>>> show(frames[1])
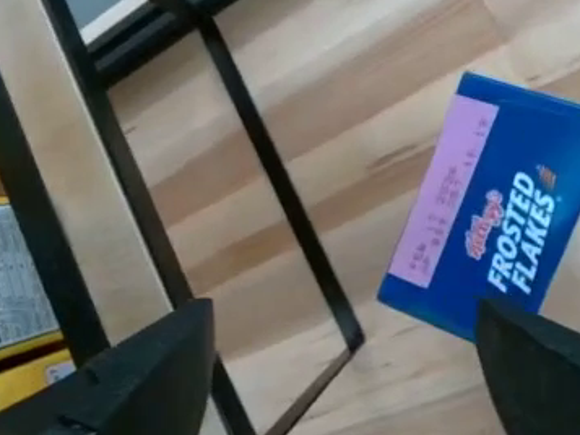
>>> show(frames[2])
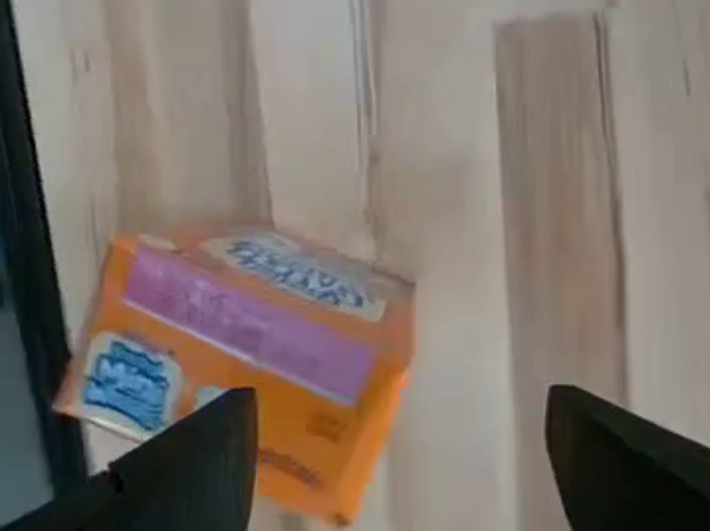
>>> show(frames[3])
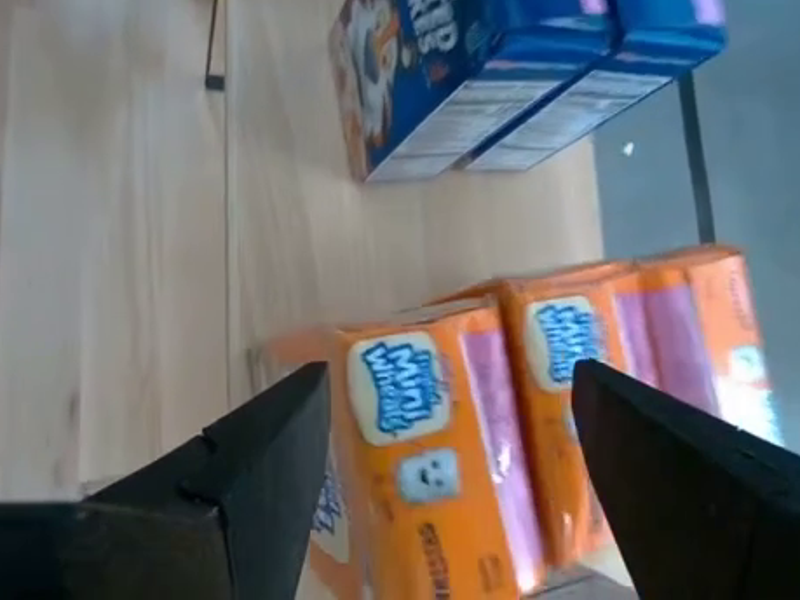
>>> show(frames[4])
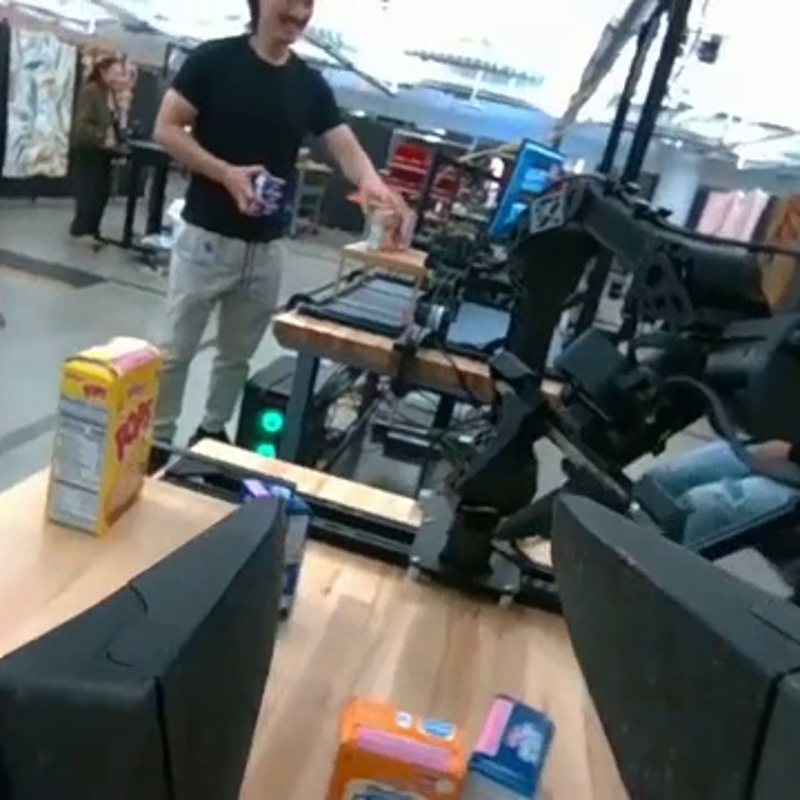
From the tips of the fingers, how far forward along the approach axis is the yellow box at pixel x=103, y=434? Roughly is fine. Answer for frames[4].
The forward offset of the yellow box at pixel x=103, y=434 from the gripper's fingertips along the gripper's pointing direction is 14 inches.
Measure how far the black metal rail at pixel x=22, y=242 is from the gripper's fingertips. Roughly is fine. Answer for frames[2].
The black metal rail at pixel x=22, y=242 lies roughly 9 inches from the fingertips.
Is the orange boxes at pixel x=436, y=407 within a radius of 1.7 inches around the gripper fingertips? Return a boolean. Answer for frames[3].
True
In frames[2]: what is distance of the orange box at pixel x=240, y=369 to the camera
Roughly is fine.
The camera sees the orange box at pixel x=240, y=369 at a depth of 5 inches.
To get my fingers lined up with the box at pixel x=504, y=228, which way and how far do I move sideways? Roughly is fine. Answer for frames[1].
To line the gripper up with the box at pixel x=504, y=228, it needs to move 2 inches right.
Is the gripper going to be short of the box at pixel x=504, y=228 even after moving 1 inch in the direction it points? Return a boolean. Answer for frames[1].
True
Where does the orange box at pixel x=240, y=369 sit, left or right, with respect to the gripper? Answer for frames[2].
To grasp the orange box at pixel x=240, y=369, the jaws have to slide left.
